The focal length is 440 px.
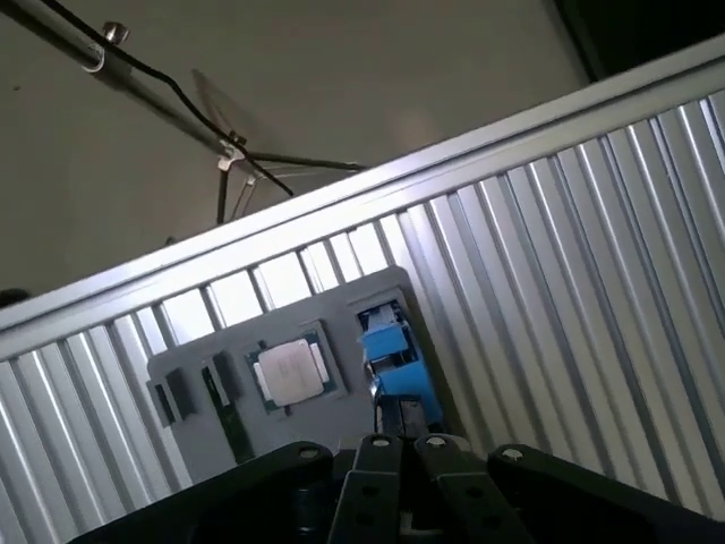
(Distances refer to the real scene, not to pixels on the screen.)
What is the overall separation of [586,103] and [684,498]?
31.1 cm

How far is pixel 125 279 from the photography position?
0.336 m

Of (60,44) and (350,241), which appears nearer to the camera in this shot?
(350,241)

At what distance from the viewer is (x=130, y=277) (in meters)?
0.336

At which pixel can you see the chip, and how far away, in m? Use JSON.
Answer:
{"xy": [291, 372], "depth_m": 0.317}

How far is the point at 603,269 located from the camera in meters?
0.334

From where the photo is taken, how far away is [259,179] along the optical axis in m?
1.081

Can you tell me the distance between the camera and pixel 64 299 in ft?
1.104

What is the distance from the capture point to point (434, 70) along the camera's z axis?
110.5 cm

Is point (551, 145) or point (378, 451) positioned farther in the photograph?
point (551, 145)

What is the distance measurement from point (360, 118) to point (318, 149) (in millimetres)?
130

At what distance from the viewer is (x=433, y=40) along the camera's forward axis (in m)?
1.103

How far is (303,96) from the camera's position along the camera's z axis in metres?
1.108

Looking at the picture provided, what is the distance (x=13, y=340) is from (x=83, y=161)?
0.961 m

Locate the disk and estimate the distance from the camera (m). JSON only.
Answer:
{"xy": [390, 341], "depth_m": 0.173}

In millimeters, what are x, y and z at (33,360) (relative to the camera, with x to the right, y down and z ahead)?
(-256, 67, 340)

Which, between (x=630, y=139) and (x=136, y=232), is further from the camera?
(x=136, y=232)

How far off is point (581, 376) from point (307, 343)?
20.9 cm

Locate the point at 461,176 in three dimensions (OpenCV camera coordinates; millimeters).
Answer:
(73, -74, 332)
